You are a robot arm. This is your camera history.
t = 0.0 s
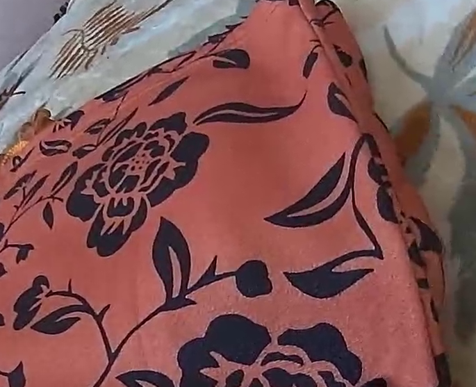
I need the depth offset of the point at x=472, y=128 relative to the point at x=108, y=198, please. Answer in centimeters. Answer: Approximately -3.6 cm.
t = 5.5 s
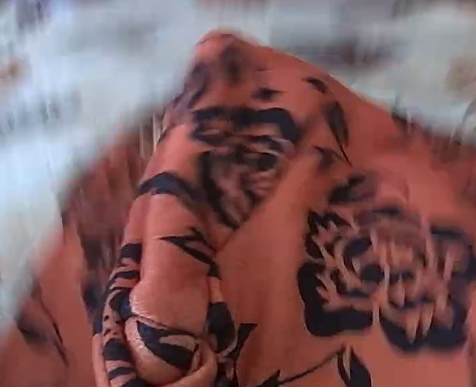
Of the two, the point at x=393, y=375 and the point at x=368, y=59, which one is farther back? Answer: The point at x=368, y=59.
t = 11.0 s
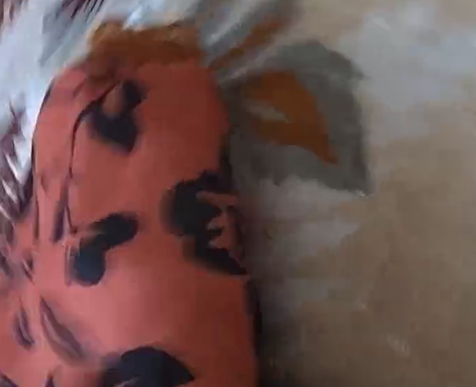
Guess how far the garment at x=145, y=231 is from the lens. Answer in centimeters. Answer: Approximately 8.6 cm.
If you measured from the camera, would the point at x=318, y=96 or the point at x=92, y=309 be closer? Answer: The point at x=92, y=309.
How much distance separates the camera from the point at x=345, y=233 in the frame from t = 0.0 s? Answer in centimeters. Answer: Approximately 11.7 cm.
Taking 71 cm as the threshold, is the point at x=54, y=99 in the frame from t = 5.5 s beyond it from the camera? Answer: No.
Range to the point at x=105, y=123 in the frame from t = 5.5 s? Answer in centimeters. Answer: Approximately 34.7 cm.
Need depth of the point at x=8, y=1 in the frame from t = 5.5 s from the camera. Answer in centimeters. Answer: Approximately 58.3 cm.
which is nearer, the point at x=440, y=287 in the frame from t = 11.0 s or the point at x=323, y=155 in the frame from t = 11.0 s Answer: The point at x=440, y=287 in the frame from t = 11.0 s.
